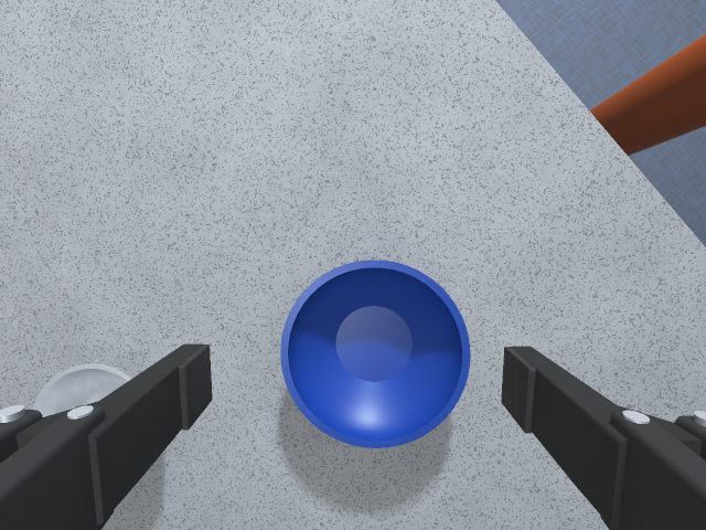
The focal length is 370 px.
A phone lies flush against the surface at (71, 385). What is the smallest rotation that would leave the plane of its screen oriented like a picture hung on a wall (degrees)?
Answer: 31
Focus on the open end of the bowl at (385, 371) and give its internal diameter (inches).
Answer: 4.0
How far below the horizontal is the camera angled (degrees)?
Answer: 87
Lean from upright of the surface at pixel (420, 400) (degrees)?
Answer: 46
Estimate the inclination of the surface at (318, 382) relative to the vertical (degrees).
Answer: 48
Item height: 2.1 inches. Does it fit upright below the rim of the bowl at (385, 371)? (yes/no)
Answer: No
